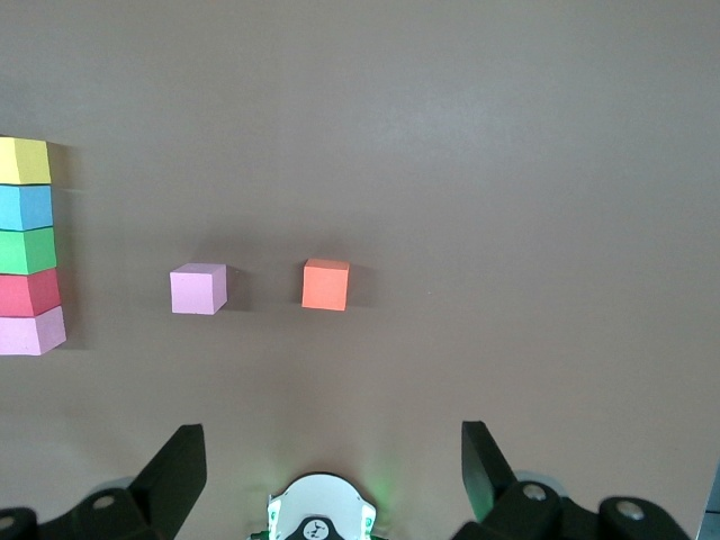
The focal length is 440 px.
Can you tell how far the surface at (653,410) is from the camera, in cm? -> Close to 71.9 cm.
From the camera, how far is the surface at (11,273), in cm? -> 61.2 cm, roughly.
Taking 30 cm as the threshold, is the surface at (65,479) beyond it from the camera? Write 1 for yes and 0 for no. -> 1
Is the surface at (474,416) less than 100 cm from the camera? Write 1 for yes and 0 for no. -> 1
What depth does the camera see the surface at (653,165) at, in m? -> Around 0.627 m.
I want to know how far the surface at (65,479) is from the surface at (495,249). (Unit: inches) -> 32.8 in or so.
